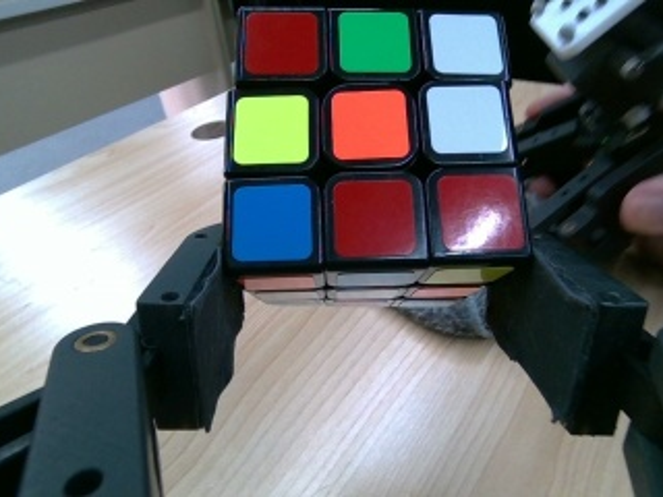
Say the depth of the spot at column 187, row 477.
18.5 centimeters
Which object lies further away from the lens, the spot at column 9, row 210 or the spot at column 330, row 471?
The spot at column 9, row 210
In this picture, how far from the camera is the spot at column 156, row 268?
30.0 centimeters
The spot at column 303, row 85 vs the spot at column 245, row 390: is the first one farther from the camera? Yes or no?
No
